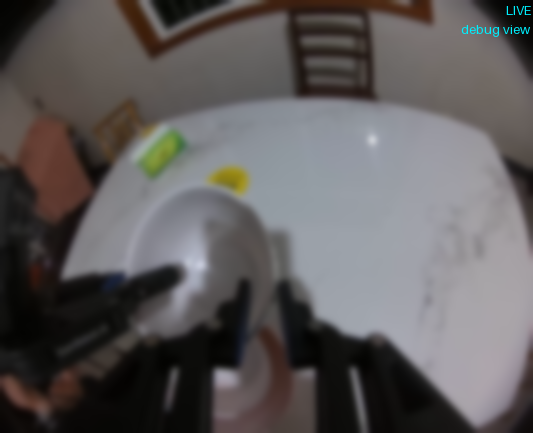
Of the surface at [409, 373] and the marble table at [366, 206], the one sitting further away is the marble table at [366, 206].
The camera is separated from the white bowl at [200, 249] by 165 mm.
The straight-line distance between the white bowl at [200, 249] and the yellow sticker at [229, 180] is 243 mm.
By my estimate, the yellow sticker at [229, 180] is 380 mm from the camera.
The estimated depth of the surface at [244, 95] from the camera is 994 mm.
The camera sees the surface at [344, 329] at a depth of 214 mm.
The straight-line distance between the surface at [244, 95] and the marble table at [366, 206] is 1064 mm.
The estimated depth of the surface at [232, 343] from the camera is 70 mm.
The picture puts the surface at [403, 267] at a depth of 225 mm.
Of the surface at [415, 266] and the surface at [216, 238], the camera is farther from the surface at [415, 266].
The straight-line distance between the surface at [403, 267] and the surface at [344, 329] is 114 mm.
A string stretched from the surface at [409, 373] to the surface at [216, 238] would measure 154 mm.
